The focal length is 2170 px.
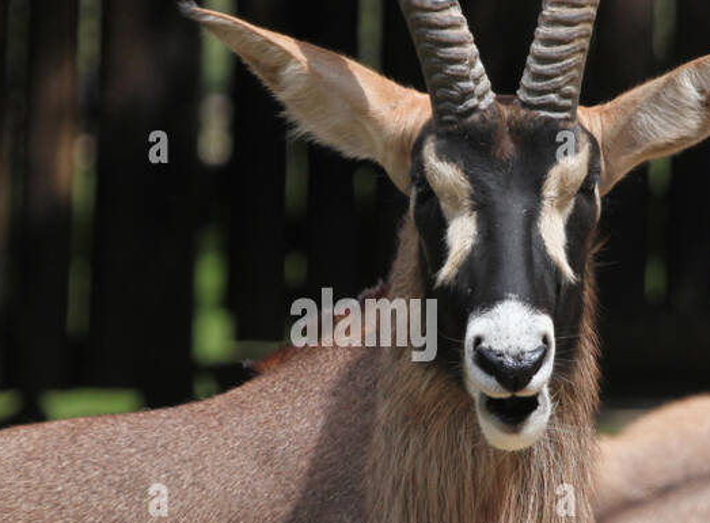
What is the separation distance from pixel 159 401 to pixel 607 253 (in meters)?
2.52

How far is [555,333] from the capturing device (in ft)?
18.1

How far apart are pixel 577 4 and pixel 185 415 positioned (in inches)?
72.8

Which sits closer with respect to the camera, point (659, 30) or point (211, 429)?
point (211, 429)

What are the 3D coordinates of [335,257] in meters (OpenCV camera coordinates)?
(-0.10, -0.02, 11.26)

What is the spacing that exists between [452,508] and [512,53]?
19.6 feet

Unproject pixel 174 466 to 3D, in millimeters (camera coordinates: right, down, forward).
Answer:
(-550, 624, 6586)

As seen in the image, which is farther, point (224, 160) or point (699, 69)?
point (224, 160)

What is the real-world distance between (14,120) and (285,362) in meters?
4.76

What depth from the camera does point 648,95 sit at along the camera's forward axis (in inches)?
244

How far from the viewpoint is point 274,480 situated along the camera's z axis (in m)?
6.32

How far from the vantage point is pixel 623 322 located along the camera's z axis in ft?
38.6

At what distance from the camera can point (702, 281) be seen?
39.0ft

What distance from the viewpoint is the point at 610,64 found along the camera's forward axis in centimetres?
1160

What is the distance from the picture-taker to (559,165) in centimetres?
564

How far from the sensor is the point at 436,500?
5843mm

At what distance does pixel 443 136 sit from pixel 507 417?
32.6 inches

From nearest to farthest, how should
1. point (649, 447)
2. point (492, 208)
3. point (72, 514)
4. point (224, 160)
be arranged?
1. point (492, 208)
2. point (72, 514)
3. point (649, 447)
4. point (224, 160)

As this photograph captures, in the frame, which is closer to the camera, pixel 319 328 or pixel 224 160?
pixel 319 328

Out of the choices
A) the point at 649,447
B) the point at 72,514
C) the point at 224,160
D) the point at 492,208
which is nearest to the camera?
the point at 492,208

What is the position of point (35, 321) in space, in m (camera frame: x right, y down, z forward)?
(-1.60, 0.30, 10.91)

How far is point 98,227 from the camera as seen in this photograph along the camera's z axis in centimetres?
1098

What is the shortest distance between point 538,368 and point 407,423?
2.65 ft
